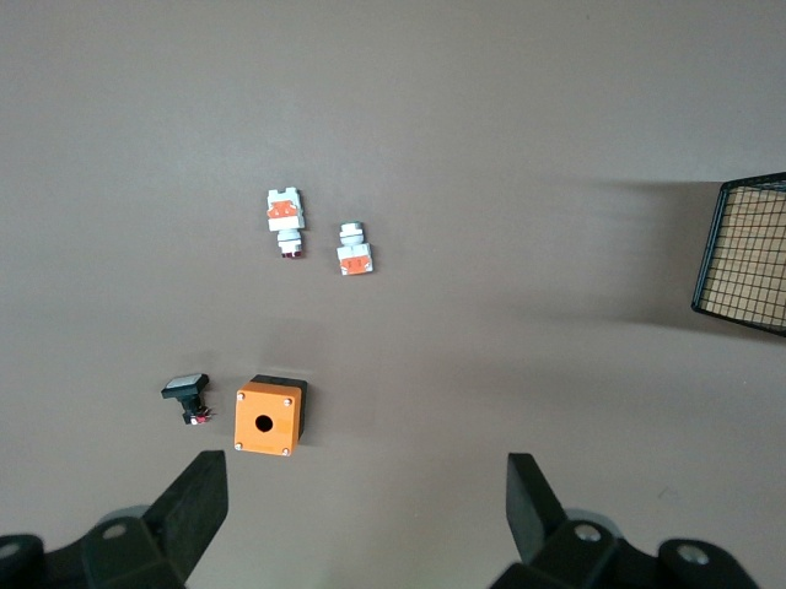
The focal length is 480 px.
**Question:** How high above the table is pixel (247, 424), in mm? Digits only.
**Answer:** 60

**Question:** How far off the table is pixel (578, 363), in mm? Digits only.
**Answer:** 0

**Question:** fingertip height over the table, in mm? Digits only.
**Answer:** 446

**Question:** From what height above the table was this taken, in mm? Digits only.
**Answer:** 599

